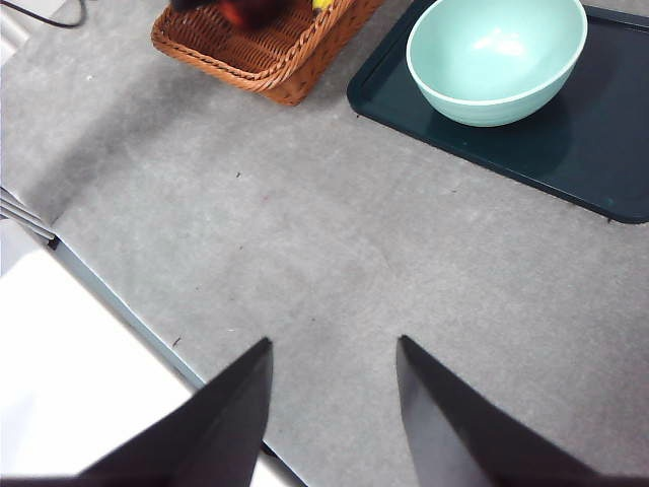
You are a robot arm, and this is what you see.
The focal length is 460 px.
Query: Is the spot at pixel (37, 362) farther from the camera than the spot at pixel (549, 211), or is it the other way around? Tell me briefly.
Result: Probably the spot at pixel (37, 362).
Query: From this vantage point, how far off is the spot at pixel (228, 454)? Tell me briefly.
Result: The camera is 8.6 cm from the spot at pixel (228, 454).
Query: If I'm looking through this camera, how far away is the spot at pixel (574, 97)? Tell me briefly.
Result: Its depth is about 34.5 cm.
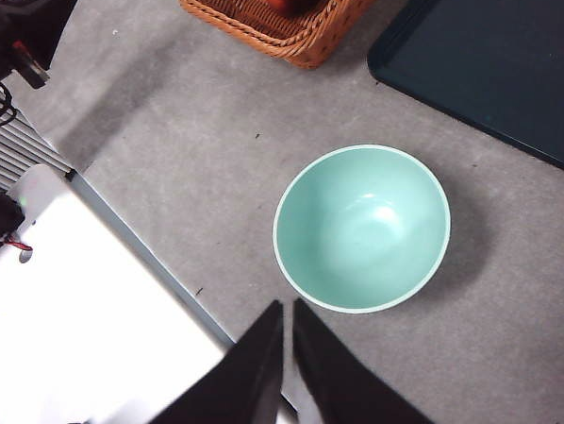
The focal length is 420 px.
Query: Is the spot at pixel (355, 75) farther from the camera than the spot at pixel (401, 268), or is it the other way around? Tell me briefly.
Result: Probably the spot at pixel (355, 75).
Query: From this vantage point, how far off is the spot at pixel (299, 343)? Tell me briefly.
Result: The camera is 9.9 cm from the spot at pixel (299, 343).
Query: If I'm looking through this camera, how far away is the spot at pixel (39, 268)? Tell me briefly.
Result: Its depth is about 45.7 cm.
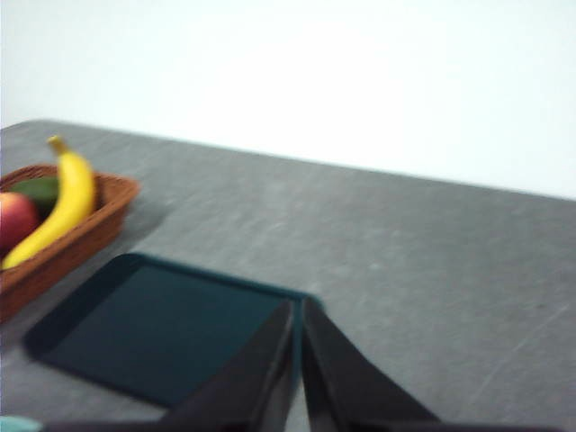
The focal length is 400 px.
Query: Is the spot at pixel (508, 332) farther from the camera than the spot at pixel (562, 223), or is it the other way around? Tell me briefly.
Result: Probably the spot at pixel (562, 223).
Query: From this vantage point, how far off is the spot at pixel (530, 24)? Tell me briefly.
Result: The camera is 56.6 cm from the spot at pixel (530, 24).
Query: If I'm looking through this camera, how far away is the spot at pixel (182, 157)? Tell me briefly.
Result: Its depth is about 77.4 cm.
